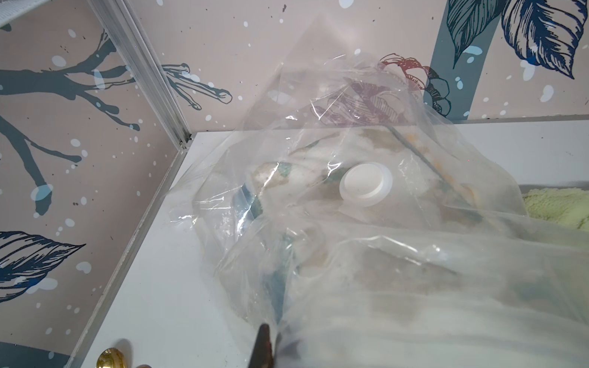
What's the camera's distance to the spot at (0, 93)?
28 centimeters
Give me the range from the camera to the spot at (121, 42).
45 centimeters
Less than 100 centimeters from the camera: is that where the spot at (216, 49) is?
yes
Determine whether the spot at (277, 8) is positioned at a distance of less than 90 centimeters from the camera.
yes
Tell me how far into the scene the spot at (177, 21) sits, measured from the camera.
46 centimeters
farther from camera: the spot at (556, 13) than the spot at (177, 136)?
no
